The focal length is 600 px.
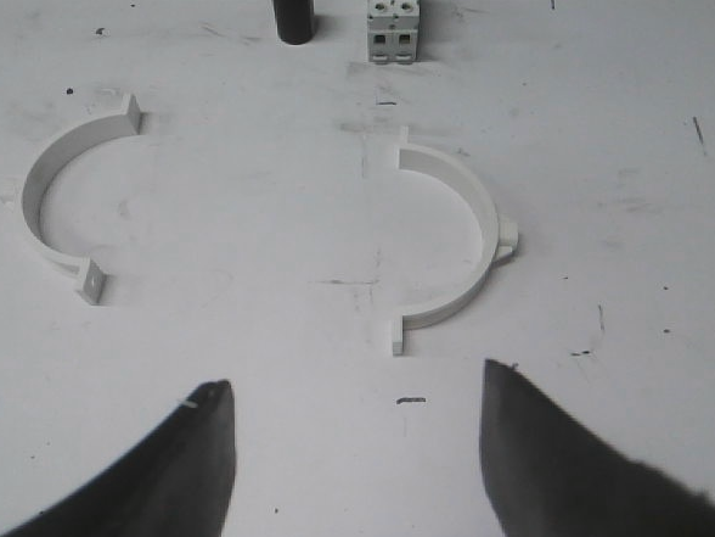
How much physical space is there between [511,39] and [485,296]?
0.22 m

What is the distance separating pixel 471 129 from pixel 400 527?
0.26 m

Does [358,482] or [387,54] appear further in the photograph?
[387,54]

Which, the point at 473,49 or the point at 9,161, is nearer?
the point at 9,161

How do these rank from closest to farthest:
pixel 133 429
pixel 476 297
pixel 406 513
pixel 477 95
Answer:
pixel 406 513
pixel 133 429
pixel 476 297
pixel 477 95

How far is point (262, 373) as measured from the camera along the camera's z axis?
33.5cm

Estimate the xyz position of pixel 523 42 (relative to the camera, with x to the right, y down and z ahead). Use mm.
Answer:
(125, -170, 453)

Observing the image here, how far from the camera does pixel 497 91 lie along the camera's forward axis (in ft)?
1.41

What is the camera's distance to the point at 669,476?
30.3cm

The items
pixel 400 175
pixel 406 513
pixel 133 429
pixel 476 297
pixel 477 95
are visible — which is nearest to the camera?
pixel 406 513

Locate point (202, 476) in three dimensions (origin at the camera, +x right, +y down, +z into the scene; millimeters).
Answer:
(-24, 32, 94)

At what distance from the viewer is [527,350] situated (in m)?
0.34

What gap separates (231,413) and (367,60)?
1.260 feet

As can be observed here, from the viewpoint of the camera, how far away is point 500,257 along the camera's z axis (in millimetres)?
357

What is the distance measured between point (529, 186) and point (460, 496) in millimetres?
197

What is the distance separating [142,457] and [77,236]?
1.095ft

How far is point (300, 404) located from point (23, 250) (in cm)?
20.5

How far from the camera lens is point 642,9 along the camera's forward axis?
18.33 inches

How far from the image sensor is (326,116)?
1.391 ft

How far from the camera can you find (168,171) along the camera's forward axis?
40.4cm

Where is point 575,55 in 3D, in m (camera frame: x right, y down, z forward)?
(0.161, -0.157, 0.445)

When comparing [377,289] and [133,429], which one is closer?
[133,429]

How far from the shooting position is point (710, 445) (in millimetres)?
310
